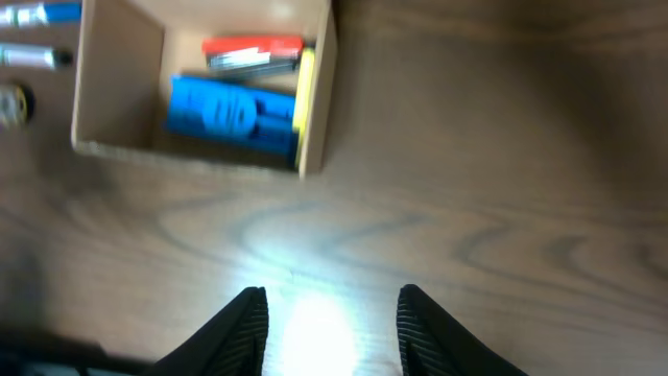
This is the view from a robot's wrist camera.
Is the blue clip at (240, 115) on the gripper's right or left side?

left

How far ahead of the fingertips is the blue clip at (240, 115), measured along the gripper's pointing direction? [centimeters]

25.4cm

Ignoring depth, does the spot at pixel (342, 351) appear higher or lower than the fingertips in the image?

lower

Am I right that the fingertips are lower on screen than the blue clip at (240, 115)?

yes

